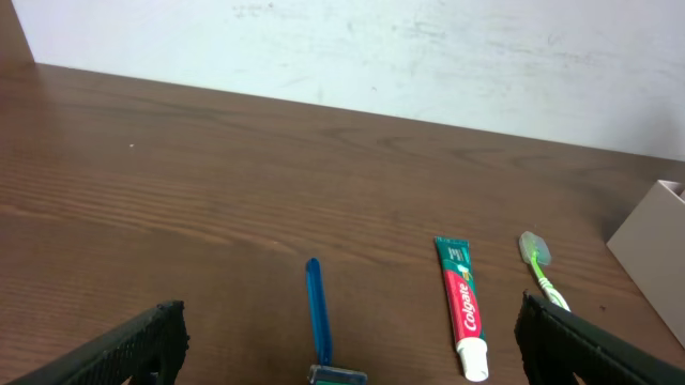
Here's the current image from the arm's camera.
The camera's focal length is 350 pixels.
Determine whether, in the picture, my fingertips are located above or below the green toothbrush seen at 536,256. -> below
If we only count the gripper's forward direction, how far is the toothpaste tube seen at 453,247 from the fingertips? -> 8.3 inches
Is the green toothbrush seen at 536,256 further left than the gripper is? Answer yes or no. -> no
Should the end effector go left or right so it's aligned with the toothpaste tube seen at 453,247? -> right
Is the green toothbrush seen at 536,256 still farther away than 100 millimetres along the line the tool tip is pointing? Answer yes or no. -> yes
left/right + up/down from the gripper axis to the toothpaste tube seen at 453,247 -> 4.2 inches right; 4.9 inches down
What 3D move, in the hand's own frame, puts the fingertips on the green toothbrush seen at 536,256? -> 7.6 inches right; 5.4 inches down; 8.4 inches forward
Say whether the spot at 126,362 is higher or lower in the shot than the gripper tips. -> lower
